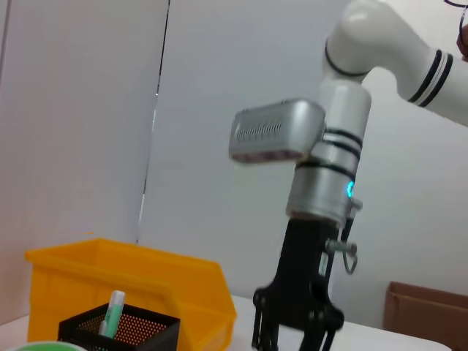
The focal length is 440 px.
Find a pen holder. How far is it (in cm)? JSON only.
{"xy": [145, 330], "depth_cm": 39.5}
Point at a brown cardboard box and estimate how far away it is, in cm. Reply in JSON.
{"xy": [420, 312], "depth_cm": 223.7}
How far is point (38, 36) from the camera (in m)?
0.59
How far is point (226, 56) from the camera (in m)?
0.88
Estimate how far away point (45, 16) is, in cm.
59.4
